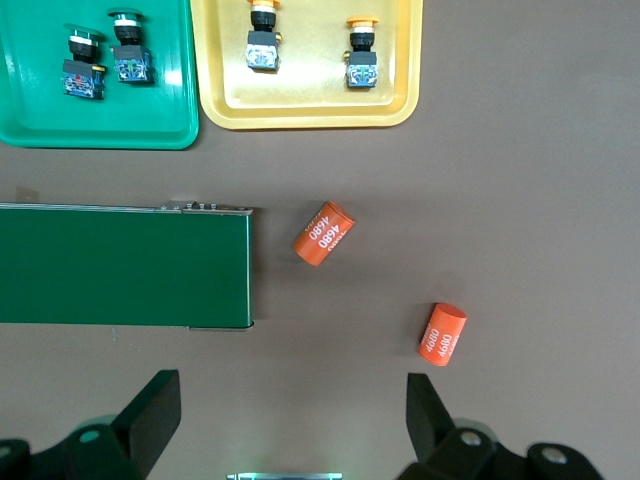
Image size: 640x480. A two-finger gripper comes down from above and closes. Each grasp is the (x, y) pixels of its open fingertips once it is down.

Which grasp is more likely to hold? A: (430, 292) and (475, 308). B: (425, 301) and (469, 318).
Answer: B

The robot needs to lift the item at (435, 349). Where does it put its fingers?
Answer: [[415, 315], [463, 339]]

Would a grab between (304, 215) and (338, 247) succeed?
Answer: Yes

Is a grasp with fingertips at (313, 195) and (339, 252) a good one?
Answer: Yes

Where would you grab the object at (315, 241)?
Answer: [[303, 216], [340, 244]]

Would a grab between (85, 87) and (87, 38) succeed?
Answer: No

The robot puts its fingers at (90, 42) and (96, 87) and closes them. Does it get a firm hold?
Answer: No

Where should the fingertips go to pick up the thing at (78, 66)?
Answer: [[85, 102], [87, 23]]

